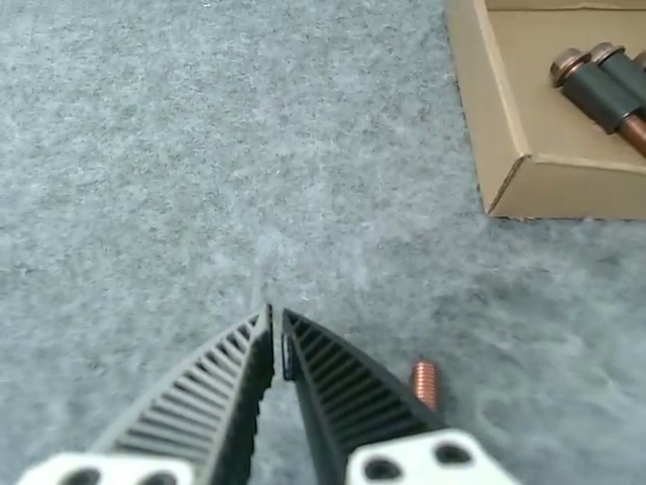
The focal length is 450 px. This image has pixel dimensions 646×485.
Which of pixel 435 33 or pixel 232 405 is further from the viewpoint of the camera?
pixel 435 33

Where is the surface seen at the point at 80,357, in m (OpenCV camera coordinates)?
(-0.084, 0.039, 0.159)

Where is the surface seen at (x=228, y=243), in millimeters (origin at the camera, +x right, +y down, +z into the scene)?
(-38, 0, 182)

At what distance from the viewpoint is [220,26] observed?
0.816ft

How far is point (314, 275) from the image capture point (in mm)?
179

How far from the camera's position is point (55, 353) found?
0.521 feet

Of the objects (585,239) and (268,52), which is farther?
(268,52)

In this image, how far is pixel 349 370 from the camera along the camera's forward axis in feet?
0.330

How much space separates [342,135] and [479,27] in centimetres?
7.4

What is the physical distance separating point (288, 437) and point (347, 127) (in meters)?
0.137

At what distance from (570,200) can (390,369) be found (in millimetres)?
97

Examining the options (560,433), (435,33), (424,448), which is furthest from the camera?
(435,33)

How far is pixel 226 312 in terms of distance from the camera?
0.169 metres

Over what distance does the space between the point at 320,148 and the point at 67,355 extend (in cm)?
13.0

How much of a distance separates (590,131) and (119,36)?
9.52 inches

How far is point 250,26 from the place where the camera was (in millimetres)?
250

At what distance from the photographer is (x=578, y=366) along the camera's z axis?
6.59 inches

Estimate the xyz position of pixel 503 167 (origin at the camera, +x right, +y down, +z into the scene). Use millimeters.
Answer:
(69, -29, 174)

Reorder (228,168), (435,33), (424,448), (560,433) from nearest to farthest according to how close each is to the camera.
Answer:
1. (424,448)
2. (560,433)
3. (228,168)
4. (435,33)

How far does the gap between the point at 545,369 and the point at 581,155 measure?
107mm

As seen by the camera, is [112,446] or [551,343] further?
[551,343]

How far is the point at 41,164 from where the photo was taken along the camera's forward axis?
0.641 ft

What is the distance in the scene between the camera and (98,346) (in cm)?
16.1
